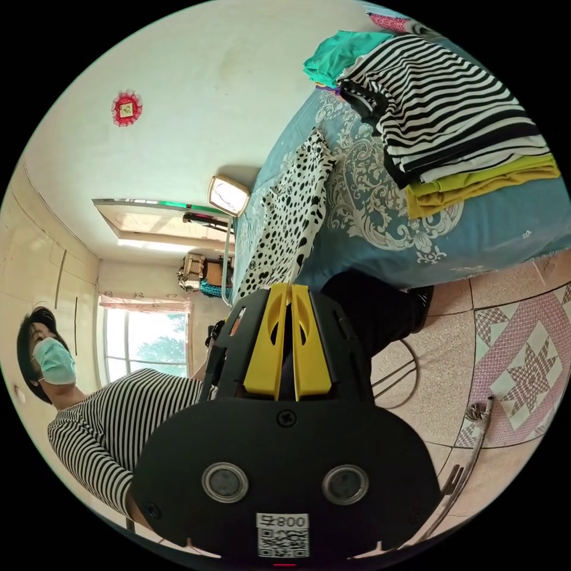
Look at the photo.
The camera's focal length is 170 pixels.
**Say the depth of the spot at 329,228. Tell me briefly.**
Estimated at 0.464 m.

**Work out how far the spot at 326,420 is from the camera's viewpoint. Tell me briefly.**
It's roughly 0.044 m from the lens.

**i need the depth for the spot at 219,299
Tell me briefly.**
Maybe 3.751 m.

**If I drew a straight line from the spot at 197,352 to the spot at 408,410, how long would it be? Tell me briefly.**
I get 4.185 m.

